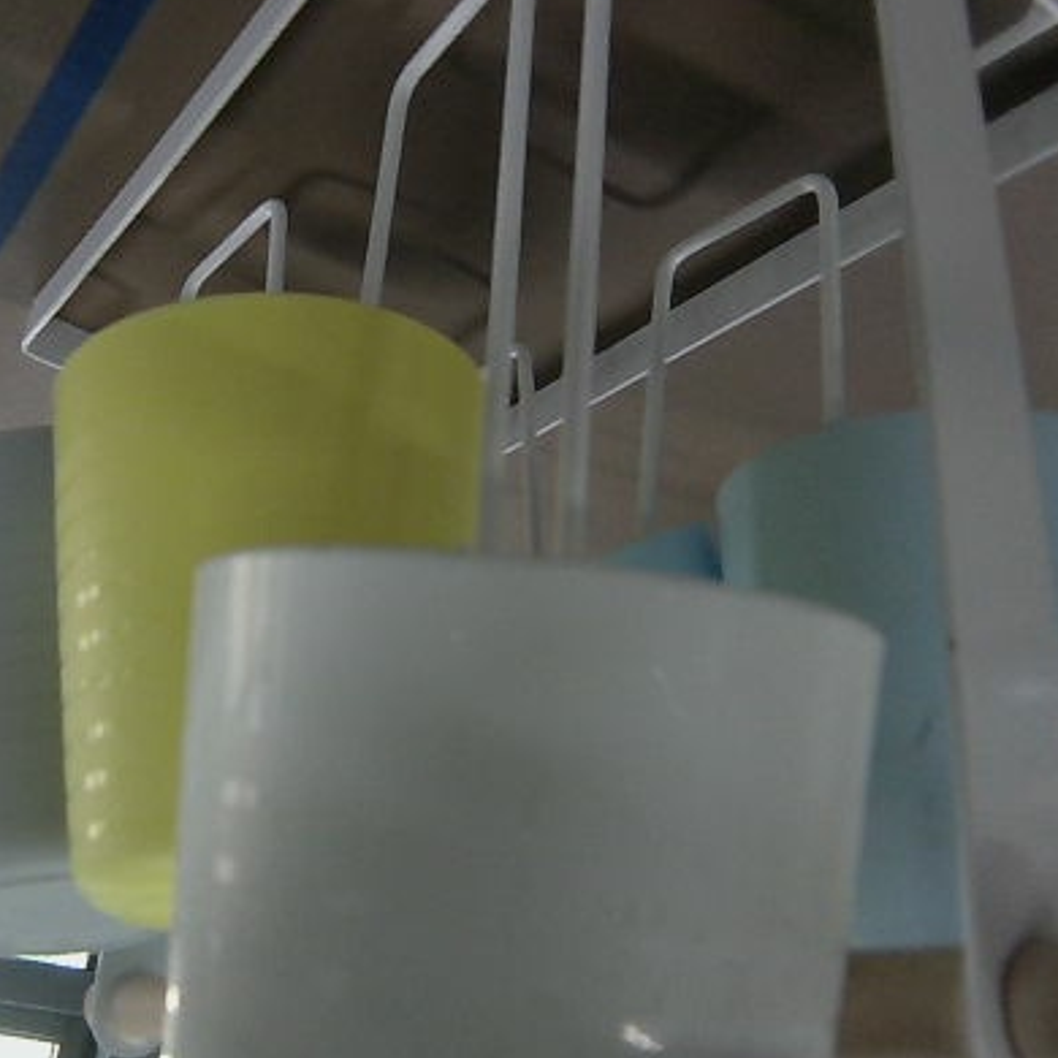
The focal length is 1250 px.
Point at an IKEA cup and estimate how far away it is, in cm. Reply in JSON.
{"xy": [535, 858], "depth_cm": 10.0}
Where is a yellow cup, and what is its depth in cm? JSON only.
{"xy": [256, 438], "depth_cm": 17.5}
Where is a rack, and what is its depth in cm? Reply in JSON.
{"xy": [953, 234], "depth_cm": 16.0}
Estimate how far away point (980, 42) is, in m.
0.22
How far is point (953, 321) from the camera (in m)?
0.15
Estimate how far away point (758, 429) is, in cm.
35.4
